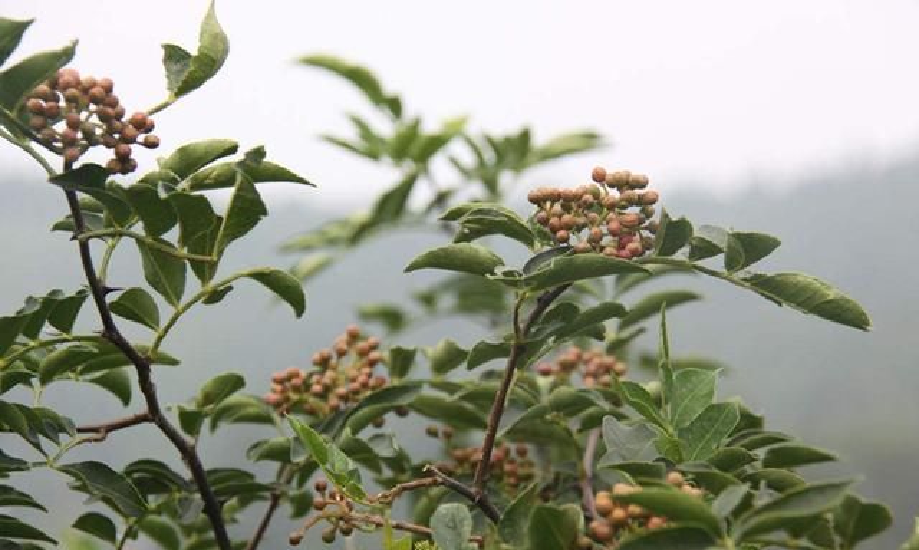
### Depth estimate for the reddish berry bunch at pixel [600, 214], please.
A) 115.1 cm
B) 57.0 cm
B) 57.0 cm

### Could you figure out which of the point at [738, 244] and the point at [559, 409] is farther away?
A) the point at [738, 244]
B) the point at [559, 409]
B) the point at [559, 409]

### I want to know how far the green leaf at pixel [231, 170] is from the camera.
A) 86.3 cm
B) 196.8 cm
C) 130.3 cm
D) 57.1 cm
D) 57.1 cm

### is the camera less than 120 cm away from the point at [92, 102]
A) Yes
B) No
A) Yes

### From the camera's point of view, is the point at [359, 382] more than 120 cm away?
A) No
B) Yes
A) No

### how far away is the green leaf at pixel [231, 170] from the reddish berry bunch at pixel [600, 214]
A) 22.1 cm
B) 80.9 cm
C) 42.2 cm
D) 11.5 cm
D) 11.5 cm

